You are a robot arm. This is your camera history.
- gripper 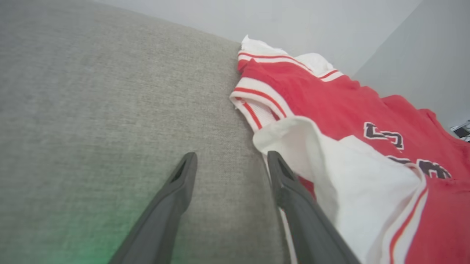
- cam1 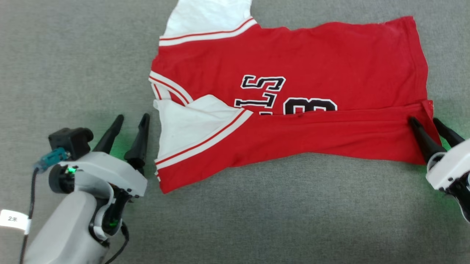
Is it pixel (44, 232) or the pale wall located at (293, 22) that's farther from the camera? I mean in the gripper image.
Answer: The pale wall located at (293, 22)
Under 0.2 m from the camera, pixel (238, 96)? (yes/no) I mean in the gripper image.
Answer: Yes
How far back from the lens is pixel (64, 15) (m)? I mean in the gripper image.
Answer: 0.163 m
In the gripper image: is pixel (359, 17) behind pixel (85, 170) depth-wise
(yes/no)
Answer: Yes
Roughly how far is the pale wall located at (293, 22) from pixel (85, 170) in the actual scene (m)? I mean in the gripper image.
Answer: 0.496 m
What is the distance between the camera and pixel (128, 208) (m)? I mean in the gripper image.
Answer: 0.081 m
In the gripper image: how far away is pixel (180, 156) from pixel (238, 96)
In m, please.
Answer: 0.063 m
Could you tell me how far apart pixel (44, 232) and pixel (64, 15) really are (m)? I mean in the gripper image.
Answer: 0.196 m
